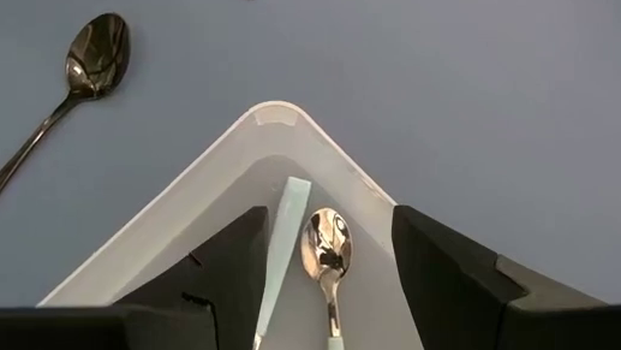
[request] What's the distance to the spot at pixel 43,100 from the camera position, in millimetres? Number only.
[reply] 233
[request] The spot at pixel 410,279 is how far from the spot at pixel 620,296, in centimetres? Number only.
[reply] 22.7
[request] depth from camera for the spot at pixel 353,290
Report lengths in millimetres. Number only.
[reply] 227
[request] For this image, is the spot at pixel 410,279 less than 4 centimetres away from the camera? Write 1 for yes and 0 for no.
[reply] 0
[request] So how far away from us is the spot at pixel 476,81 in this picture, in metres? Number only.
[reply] 0.262
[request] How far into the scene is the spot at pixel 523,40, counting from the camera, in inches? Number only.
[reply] 10.7
